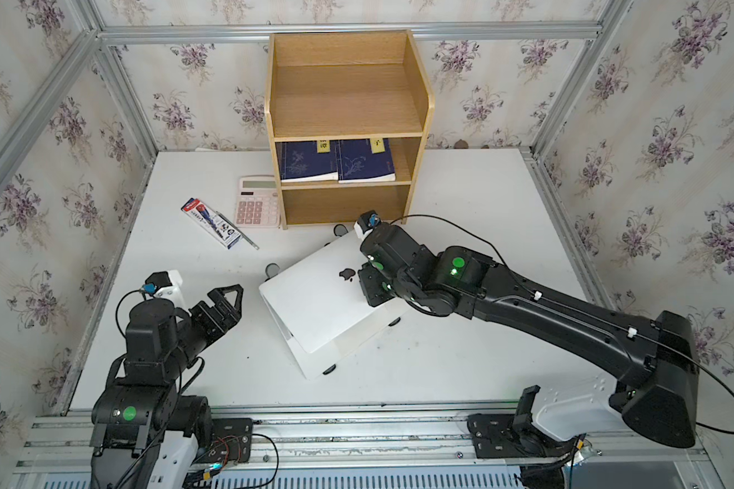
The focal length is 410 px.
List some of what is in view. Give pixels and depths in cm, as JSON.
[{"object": "wooden shelf unit", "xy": [373, 87], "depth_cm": 91.5}]
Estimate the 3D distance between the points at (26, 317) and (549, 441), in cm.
93.4
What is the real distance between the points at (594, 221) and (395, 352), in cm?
63.2
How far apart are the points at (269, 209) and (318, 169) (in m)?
0.210
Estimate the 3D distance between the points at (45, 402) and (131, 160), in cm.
61.7
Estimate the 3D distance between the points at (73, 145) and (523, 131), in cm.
121.6
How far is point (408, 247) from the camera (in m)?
0.560
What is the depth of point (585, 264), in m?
1.040
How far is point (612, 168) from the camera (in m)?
0.992
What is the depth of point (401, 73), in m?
0.951
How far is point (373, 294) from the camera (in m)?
0.662
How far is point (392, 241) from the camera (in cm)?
54.7
